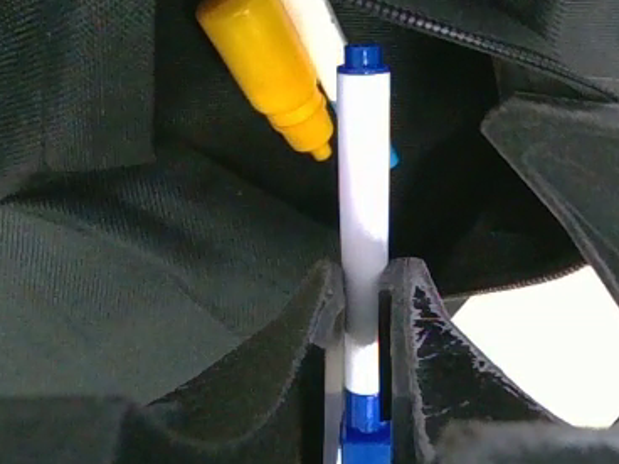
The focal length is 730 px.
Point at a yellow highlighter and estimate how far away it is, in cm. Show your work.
Location: (243, 17)
Endpoints: (242, 92), (305, 53)
Size in pixels = √((305 - 242)² + (92 - 53)²) = 74 px
Physical size ≈ 2.0 cm
Depth = focal length × physical size / size in pixels = 730 × 2.0 / 74 = 19.7 cm
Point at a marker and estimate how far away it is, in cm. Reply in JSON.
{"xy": [360, 106], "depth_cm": 13.4}
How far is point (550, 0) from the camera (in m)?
0.15
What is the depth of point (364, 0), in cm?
12.7
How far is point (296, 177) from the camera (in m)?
0.22
